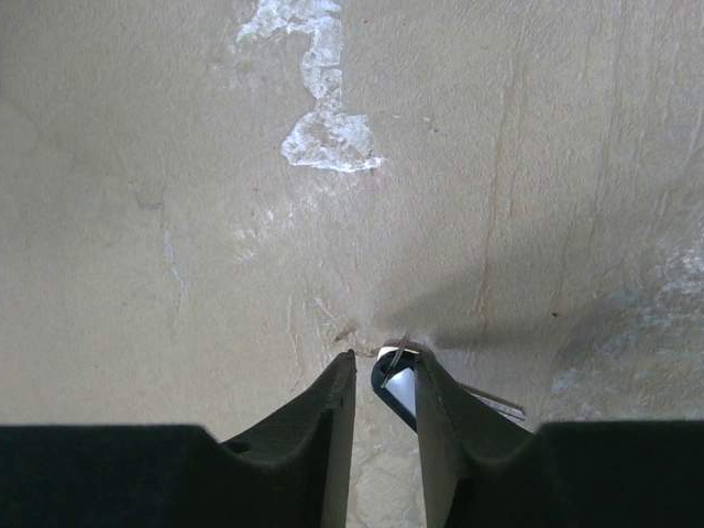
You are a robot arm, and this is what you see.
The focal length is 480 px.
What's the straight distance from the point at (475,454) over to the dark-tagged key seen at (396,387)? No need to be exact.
4 in.
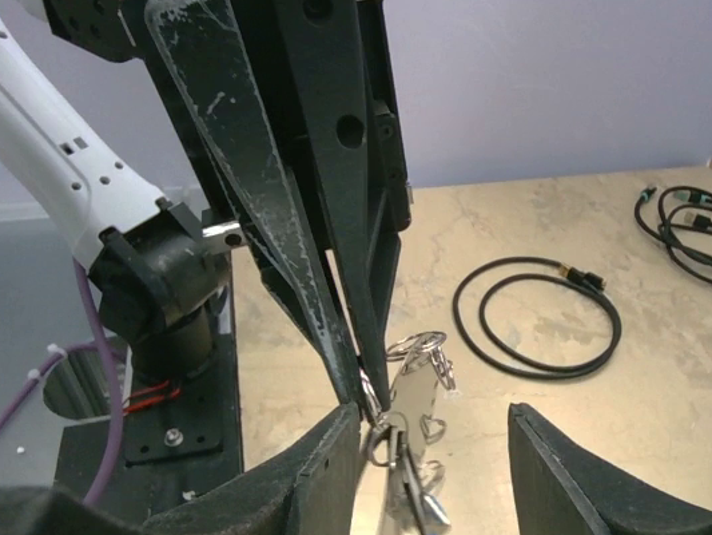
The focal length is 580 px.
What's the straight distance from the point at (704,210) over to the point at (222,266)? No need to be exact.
25 in.
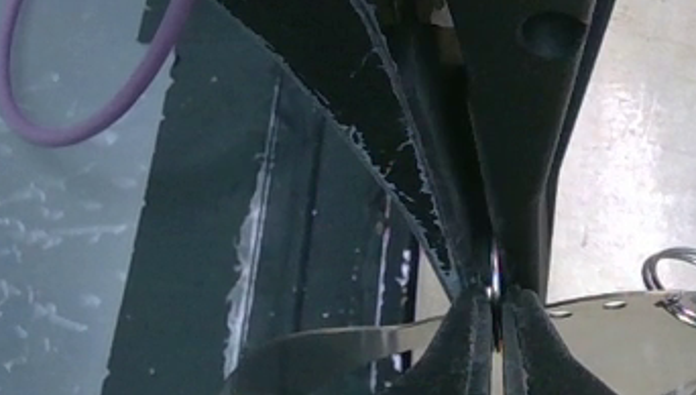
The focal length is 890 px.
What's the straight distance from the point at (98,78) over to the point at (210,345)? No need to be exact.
5 in.
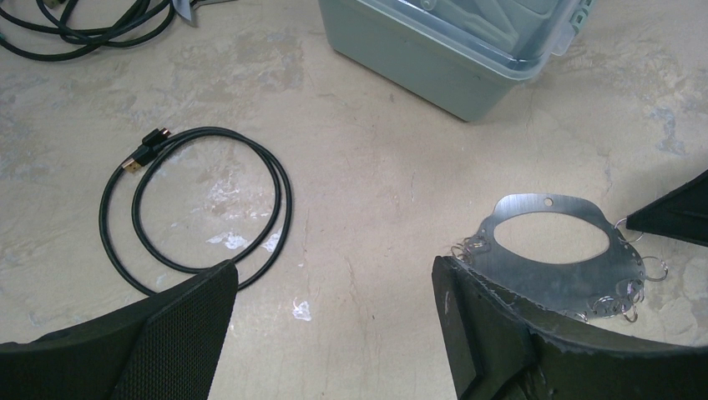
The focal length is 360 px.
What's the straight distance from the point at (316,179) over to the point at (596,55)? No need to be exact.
14 in.
